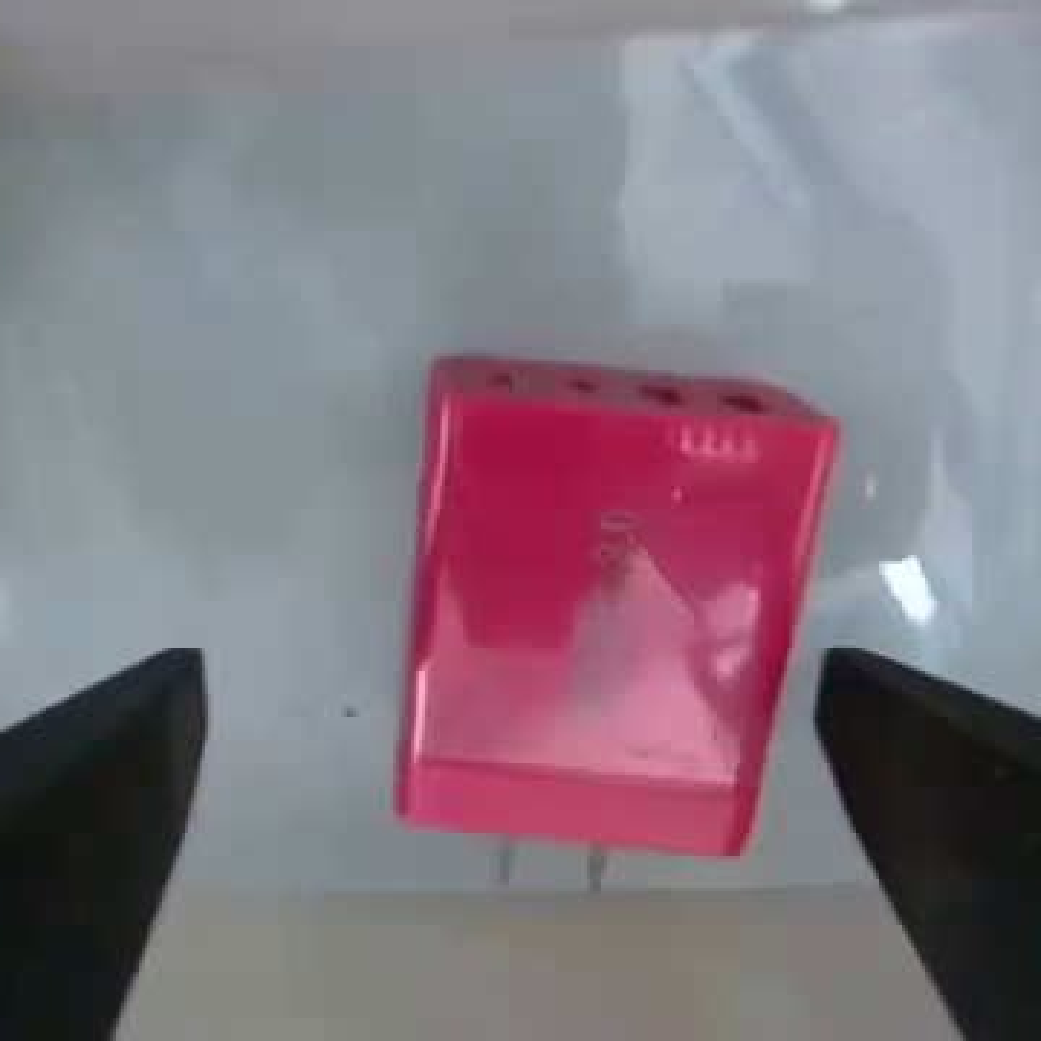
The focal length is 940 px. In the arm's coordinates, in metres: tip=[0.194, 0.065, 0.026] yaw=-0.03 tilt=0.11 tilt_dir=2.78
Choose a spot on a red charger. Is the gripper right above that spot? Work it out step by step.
Red charger: pixel (614, 602)
Spot straight below the gripper: (511, 684)
Gap right in the image ≈ 0.011 m
Gap up in the image ≈ 0.012 m
Image right, in the arm's axes = (cos(yaw), sin(yaw)) = (cos(-0.03), sin(-0.03)) = (1.000, -0.030)
Image up, in the arm's axes = (-sin(yaw), cos(yaw)) = (0.030, 1.000)
Move = gap right * image right + gap up * image up = 0.011 * (1.000, -0.030) + 0.012 * (0.030, 1.000) = (0.011, 0.012) m
Target = tip + move = (0.194, 0.065) + (0.011, 0.012) = (0.205, 0.077) m
Length of the move = sqrt(0.011^2 + 0.012^2) = 0.016 m
Lined up (within 0.02 m)? 0.016 < 0.02, so yes
